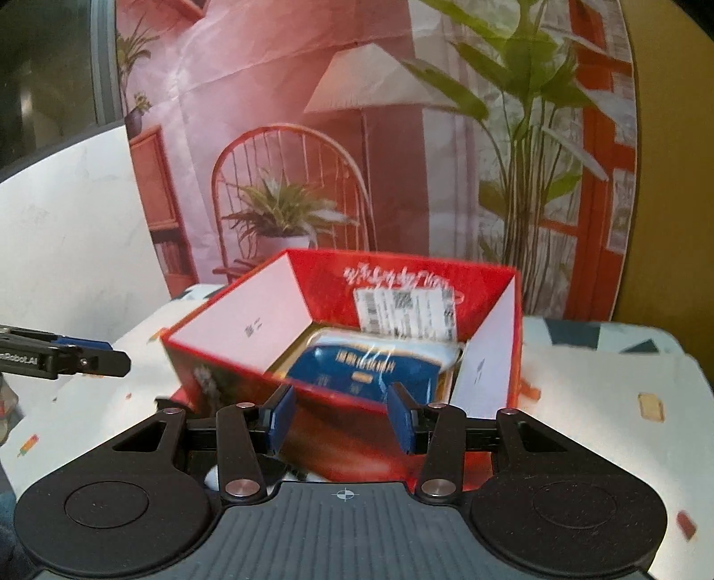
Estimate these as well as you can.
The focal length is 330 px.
(1) Tell me how far into the scene the point at (557, 452) sits, measured from the camera.
Solution: Roughly 6.1 cm.
(2) How far does the point at (381, 316) lie from the point of view of this shot?
Solution: 43.6 cm, roughly.
(3) What's the straight distance from the point at (552, 424) over to the point at (557, 452)?
Solution: 30.5 cm
(4) Is distance camera to the point at (552, 424) smaller than 70 cm? Return a boolean.
Solution: true
(5) depth of the point at (223, 96)
Solution: The point at (223, 96) sits about 61.0 cm away.
(6) Please tell me whether the point at (191, 76) or the point at (571, 239) is farther from the camera.
Solution: The point at (191, 76) is the more distant one.
